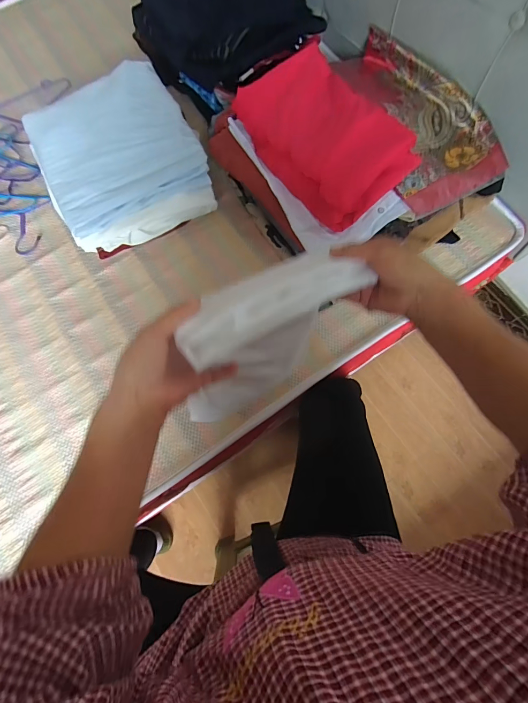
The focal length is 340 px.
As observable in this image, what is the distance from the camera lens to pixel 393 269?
0.344 m

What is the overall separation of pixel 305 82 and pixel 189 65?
0.285 m

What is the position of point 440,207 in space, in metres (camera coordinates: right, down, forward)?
(0.326, -0.266, 0.631)

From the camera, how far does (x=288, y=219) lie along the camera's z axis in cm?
69.0

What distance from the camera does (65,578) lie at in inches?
9.72

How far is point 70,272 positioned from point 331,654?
0.842 meters

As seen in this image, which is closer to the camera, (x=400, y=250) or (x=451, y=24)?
(x=400, y=250)

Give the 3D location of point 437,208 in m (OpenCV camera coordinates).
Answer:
(0.320, -0.264, 0.631)

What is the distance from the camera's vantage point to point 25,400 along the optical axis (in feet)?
2.265

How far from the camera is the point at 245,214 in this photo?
0.789 meters

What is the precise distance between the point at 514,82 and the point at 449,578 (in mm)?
768

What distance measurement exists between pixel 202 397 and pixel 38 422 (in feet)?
1.304

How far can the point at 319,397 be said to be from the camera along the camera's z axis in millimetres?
909

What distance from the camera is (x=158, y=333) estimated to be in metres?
0.301

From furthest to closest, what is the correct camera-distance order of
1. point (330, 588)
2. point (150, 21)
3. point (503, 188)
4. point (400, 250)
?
point (150, 21) > point (503, 188) > point (400, 250) > point (330, 588)

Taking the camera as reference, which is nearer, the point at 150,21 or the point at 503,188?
the point at 503,188

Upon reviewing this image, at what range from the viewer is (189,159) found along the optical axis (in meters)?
0.713

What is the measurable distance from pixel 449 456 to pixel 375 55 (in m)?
1.051

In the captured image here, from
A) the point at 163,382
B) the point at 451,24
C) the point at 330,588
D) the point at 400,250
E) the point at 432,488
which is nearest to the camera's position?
the point at 330,588

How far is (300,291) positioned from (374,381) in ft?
2.659

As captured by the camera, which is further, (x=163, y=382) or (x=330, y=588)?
(x=163, y=382)

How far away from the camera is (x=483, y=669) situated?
163 millimetres

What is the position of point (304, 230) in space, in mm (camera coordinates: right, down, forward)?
(81, -241, 680)
